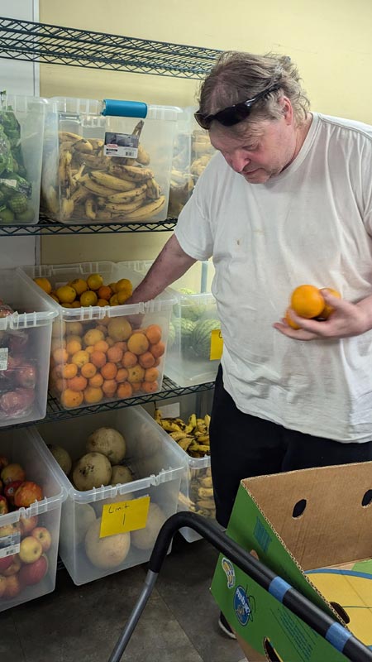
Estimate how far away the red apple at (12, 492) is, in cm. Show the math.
Edge pixels: (21, 480), (10, 503)
True size ≈ 8.2 cm
Size in pixels = √((21 - 10)² + (503 - 480)²) = 25 px
Focal length ≈ 570 px
Distance from the camera = focal length · true size / size in pixels = 570 · 8.2 / 25 = 187.0 cm
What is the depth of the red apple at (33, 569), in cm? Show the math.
Edge pixels: (18, 578), (47, 564)
True size ≈ 10.0 cm
Size in pixels = √((47 - 18)² + (578 - 564)²) = 32 px
Distance from the camera = focal length · true size / size in pixels = 570 · 10.0 / 32 = 178.1 cm
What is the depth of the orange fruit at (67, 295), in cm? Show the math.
Edge pixels: (55, 293), (76, 293)
True size ≈ 6.6 cm
Size in pixels = 76 - 55 = 21 px
Distance from the camera = focal length · true size / size in pixels = 570 · 6.6 / 21 = 179.1 cm
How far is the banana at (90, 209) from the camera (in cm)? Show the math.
Edge pixels: (87, 199), (92, 219)
True size ≈ 6.2 cm
Size in pixels = √((92 - 87)² + (219 - 199)²) = 21 px
Distance from the camera = focal length · true size / size in pixels = 570 · 6.2 / 21 = 168.3 cm
